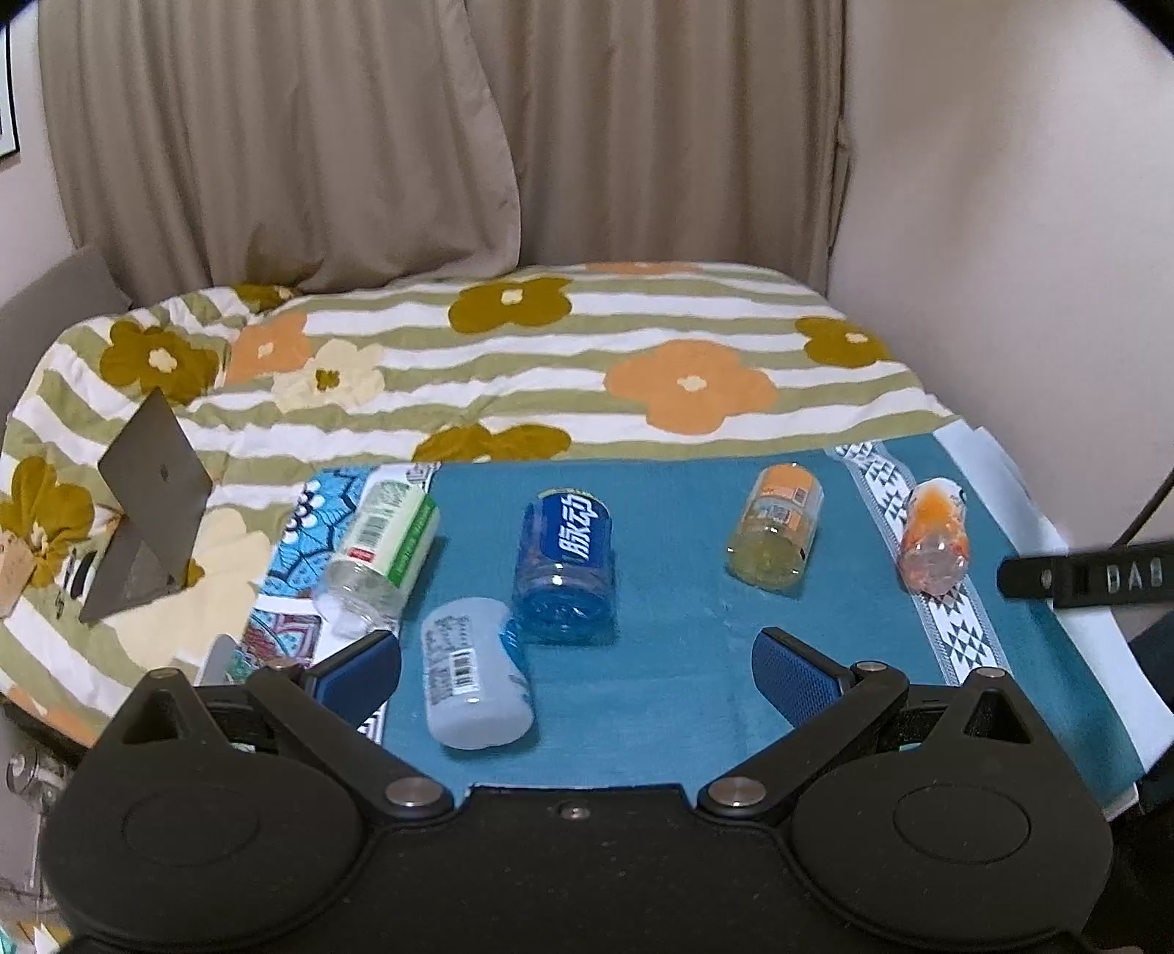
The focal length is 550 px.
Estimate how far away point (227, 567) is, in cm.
63.4
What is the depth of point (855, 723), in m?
0.07
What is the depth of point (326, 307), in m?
1.12
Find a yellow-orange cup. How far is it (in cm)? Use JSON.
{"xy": [776, 525], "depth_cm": 34.6}
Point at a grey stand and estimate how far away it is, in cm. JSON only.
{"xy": [144, 500], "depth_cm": 55.4}
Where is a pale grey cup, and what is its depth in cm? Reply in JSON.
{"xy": [474, 672], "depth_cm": 27.7}
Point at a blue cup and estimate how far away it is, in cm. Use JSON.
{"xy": [566, 569], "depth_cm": 32.4}
